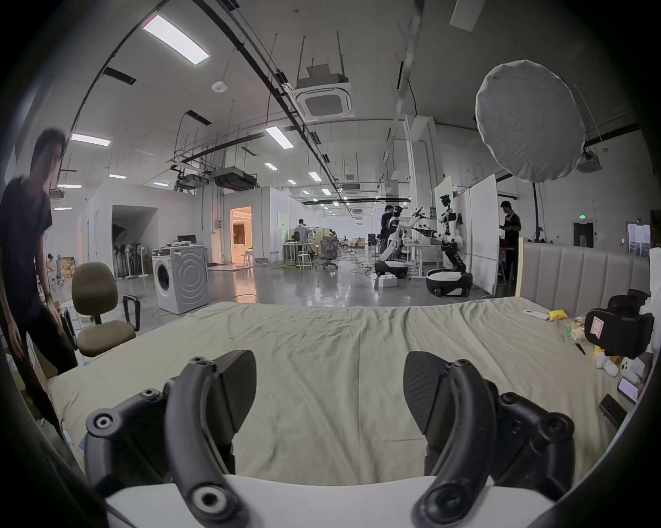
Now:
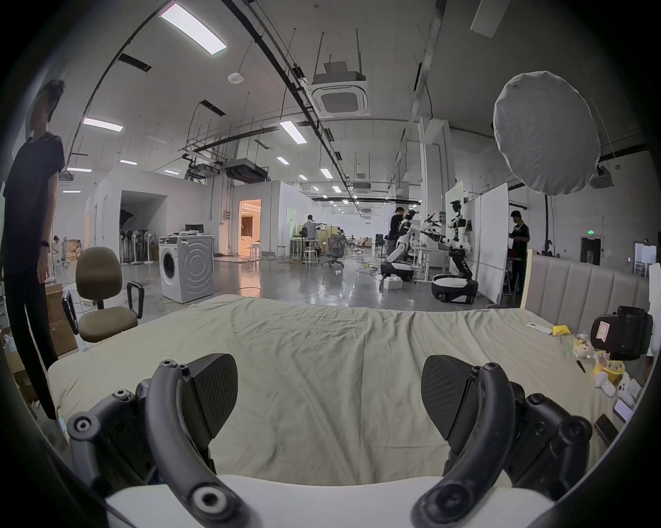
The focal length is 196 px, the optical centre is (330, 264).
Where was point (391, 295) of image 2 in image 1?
[387, 293]
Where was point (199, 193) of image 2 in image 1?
[189, 203]
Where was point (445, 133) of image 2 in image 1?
[430, 129]
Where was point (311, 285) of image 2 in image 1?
[306, 289]
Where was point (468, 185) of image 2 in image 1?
[456, 179]
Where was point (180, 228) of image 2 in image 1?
[172, 240]
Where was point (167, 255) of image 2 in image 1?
[161, 267]
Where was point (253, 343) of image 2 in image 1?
[250, 347]
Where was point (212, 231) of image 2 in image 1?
[204, 241]
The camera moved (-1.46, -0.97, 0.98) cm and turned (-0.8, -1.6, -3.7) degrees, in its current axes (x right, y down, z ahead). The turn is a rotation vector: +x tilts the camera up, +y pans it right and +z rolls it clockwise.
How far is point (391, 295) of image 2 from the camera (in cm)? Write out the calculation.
In image 1: (387, 293)
Lens distortion: small
With the camera's turn undone = (387, 293) rotated by (0.8, 1.6, 3.7) degrees = (391, 294)
Disparity in y = 294 - 295 = -1 px, too small to triangulate
Depth ~ 300.2 cm
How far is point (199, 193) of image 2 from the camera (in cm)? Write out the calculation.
In image 1: (189, 203)
Lens distortion: too large to triangulate
Depth ~ 629.2 cm
